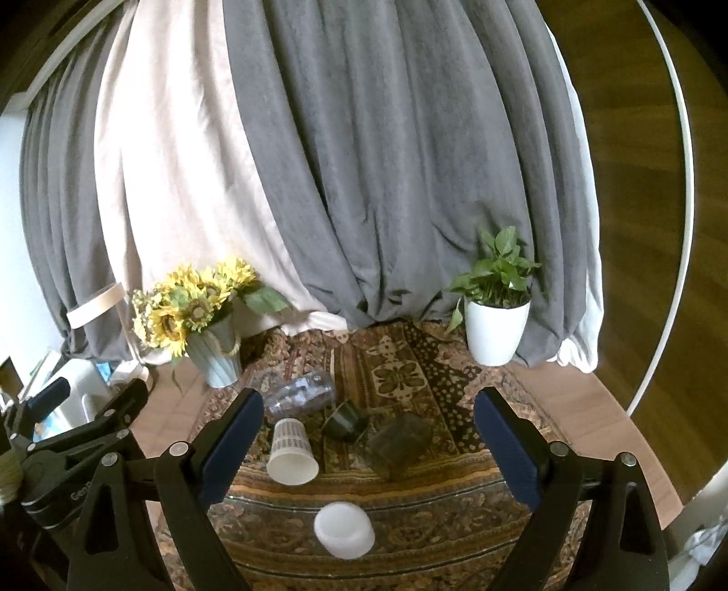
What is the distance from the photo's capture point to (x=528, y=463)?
6.2 cm

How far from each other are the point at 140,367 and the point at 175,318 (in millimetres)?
373

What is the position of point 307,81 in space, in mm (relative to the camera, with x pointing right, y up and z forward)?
(-117, 452, 402)

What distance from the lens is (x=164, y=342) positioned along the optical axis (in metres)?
0.414

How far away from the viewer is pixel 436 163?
20.08 inches

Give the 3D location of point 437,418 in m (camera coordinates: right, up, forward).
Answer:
(0.120, -0.184, 0.448)

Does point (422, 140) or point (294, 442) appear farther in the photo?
point (422, 140)

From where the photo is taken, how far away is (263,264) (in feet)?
1.928

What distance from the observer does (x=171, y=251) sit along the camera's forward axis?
0.536m

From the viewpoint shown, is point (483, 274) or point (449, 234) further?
point (449, 234)

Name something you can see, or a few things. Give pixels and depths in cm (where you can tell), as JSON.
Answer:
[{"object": "patterned rug", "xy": [410, 537], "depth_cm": 26.3}, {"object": "toppled clear bottle", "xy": [300, 394]}]

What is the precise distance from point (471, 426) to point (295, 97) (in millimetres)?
701

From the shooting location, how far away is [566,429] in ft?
1.179

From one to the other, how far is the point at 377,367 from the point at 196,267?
1.572 ft

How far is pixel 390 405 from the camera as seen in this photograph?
1.604 feet

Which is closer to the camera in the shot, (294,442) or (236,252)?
(294,442)

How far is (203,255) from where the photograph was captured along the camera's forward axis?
21.90 inches

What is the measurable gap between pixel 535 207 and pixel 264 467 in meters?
0.659
